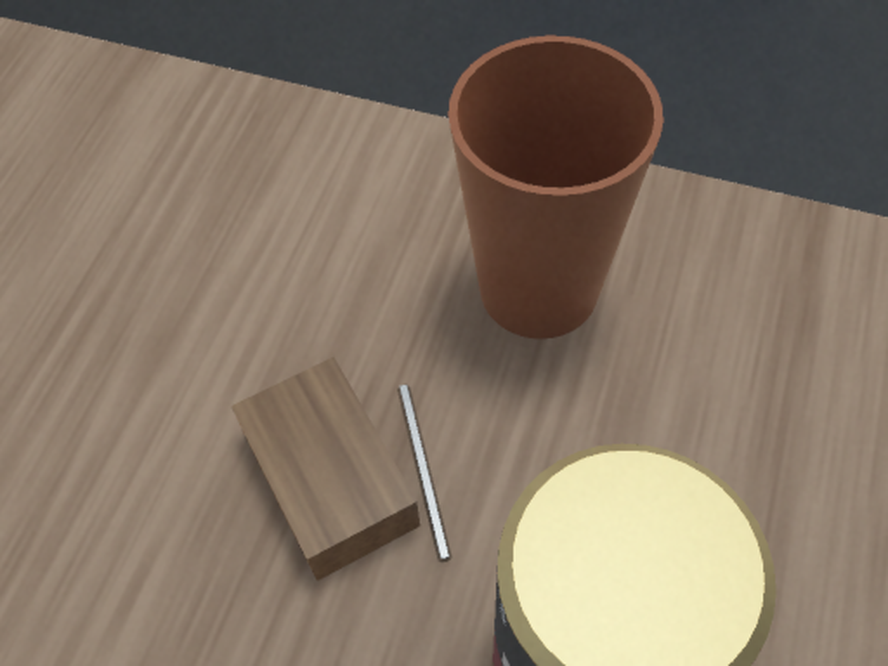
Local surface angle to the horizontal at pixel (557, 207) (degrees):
84 deg
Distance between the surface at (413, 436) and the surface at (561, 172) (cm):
12.4 centimetres
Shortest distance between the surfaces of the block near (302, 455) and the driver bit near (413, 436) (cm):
0.3 centimetres
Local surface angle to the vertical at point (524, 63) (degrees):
6 deg
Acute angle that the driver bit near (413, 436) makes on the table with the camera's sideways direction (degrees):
77 deg
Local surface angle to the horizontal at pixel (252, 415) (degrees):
0 deg
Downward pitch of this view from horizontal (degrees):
59 deg
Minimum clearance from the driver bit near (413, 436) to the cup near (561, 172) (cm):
4.8 centimetres
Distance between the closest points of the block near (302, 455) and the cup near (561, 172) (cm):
6.8 centimetres
